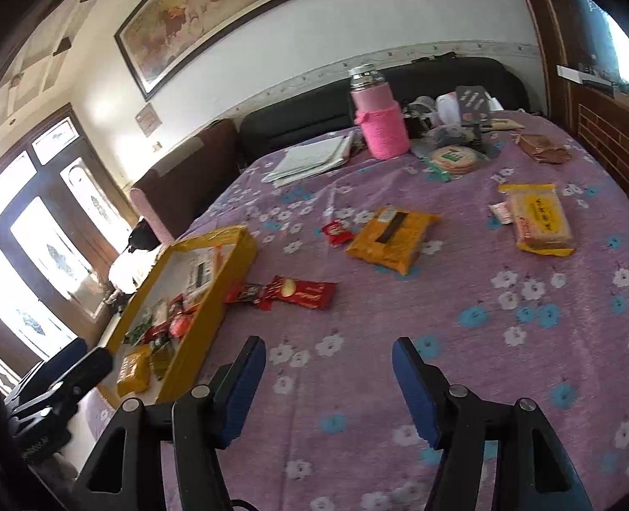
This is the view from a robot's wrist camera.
camera range to the spot at (177,289): 39.6 centimetres.
est. distance the spot at (518,234) to the spot at (318,272): 23.0 centimetres.
proximity winner the spot at (518,234) vs the spot at (318,272): The spot at (518,234).
dist the spot at (493,147) to the spot at (177,289): 61.2 centimetres.
depth reading for the spot at (127,367): 26.3 centimetres.
the spot at (249,96) depth value: 161.4 centimetres.
the spot at (376,203) observed depth: 34.6 centimetres.
